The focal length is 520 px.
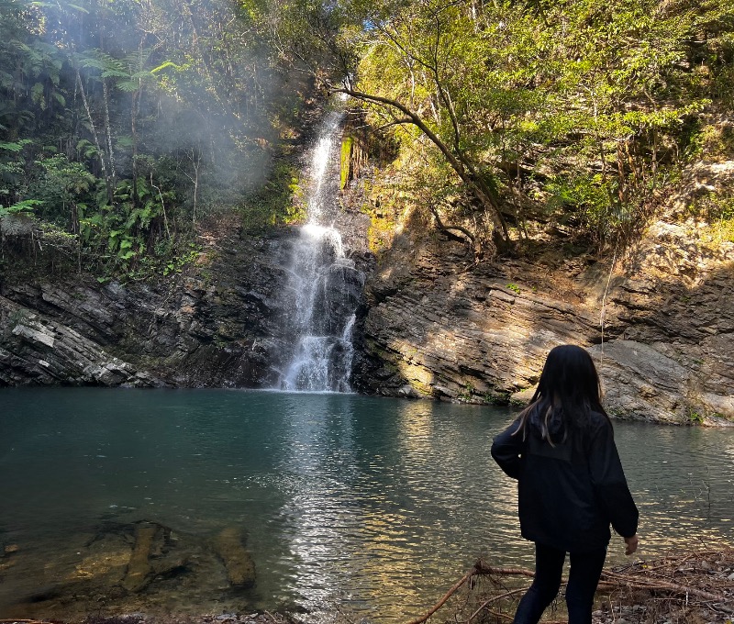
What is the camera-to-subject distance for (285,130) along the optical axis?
107 feet

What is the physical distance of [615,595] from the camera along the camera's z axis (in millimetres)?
3676

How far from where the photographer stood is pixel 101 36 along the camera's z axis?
28422 millimetres

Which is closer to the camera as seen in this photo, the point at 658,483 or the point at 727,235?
the point at 658,483

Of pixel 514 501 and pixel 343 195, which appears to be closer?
pixel 514 501

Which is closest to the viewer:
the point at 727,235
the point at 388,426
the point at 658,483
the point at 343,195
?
the point at 658,483

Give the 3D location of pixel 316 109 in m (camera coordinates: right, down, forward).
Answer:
(-3.27, -13.22, 33.69)

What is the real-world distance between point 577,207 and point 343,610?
60.2 ft

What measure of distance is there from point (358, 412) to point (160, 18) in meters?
26.7

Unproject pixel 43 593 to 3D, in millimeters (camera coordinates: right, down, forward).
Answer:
(-2822, 2454, 4500)

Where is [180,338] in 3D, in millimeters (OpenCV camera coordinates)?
(-8452, 1184, 23344)

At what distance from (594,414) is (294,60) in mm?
23762

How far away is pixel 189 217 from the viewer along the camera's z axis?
27078 mm

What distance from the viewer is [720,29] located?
17.5m

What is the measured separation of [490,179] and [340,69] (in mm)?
7206

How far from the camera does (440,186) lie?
20312 millimetres

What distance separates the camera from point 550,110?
17.6 metres

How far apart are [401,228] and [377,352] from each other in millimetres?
6858

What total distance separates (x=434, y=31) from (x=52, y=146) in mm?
19589

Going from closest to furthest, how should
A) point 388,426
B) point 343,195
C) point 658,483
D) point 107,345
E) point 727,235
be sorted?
1. point 658,483
2. point 388,426
3. point 727,235
4. point 107,345
5. point 343,195

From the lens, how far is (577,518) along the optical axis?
254 cm

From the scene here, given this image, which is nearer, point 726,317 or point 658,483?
point 658,483

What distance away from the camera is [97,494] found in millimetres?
7445
